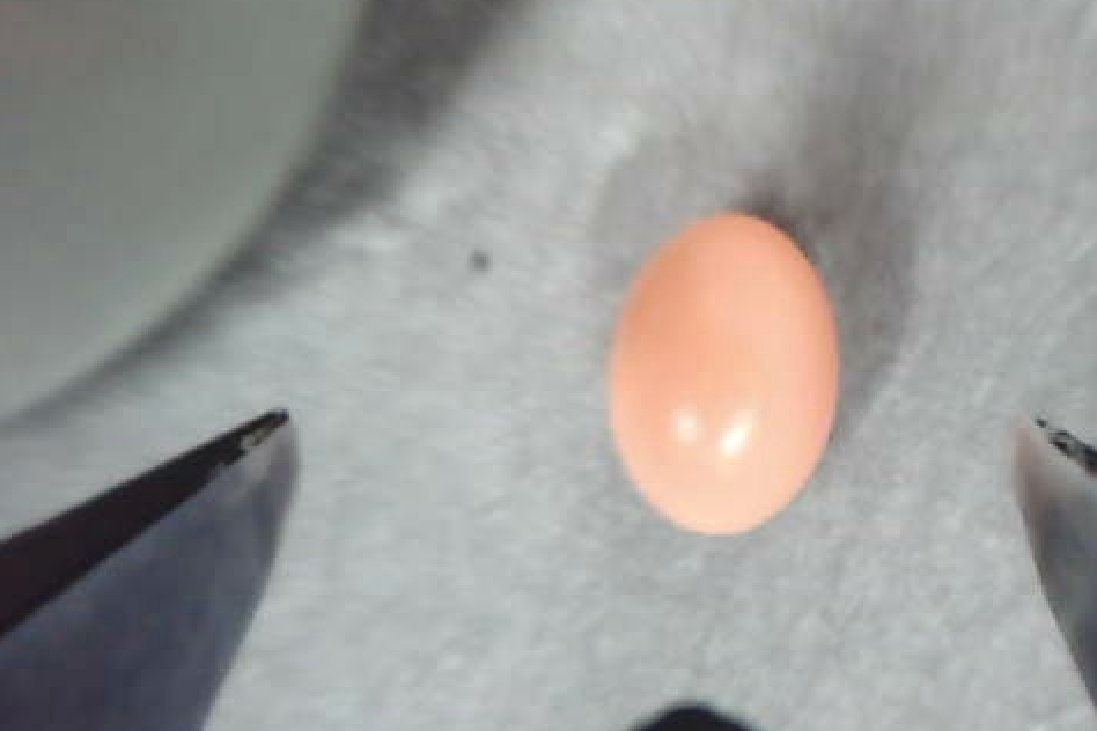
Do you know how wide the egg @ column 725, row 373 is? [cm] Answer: Roughly 4.2 cm.
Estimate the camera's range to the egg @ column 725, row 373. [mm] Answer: The egg @ column 725, row 373 sits about 182 mm away.
